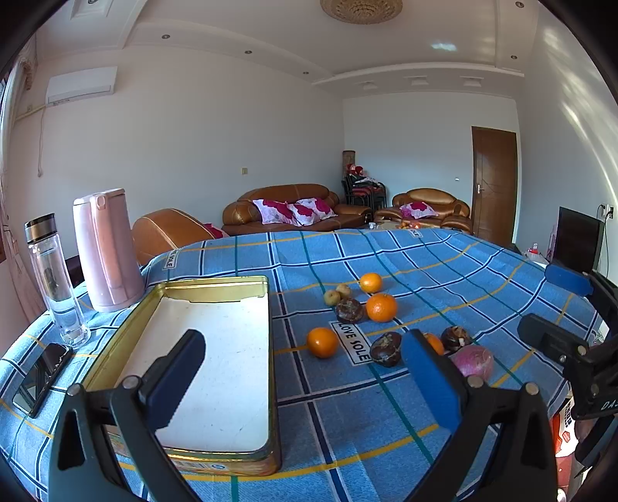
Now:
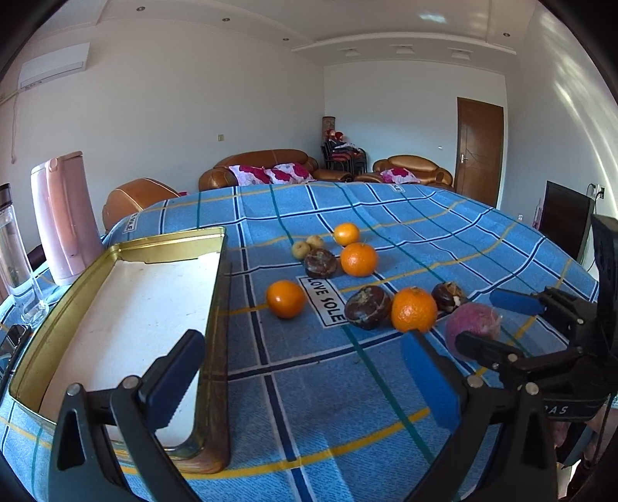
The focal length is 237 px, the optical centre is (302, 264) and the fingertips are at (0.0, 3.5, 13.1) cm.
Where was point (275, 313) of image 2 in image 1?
[314, 354]
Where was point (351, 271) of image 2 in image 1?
[375, 318]
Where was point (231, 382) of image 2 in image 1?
[280, 407]
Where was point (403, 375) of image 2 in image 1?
[413, 402]
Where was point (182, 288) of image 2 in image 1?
[229, 328]
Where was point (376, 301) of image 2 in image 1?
[395, 345]
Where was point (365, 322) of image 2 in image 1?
[386, 361]
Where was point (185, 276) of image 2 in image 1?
[230, 317]
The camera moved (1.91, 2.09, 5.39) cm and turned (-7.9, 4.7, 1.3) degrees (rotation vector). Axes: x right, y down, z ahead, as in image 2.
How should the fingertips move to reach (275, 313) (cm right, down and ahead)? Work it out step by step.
Match in image 1: (314, 354)
Lens distortion: too large to triangulate
Depth by eye ~ 21.4 cm
Right of the camera ~ -2.4 cm
Down from the camera ~ 4.6 cm
From the fingertips = (right, down, depth) - fingertips = (-2.4, 4.6, 21.4) - (0.0, 3.5, 13.1) = (-2.4, 1.1, 8.3) cm
Would closing now pinch that exact spot? no
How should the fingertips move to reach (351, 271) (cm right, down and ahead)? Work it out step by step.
Match in image 1: (375, 318)
Lens distortion: too large to triangulate
Depth by eye ~ 27.7 cm
Right of the camera ~ 5.9 cm
Down from the camera ~ 0.9 cm
From the fingertips = (right, down, depth) - fingertips = (5.9, 0.9, 27.7) - (0.0, 3.5, 13.1) = (5.9, -2.6, 14.6) cm
Would closing now pinch that exact spot? no
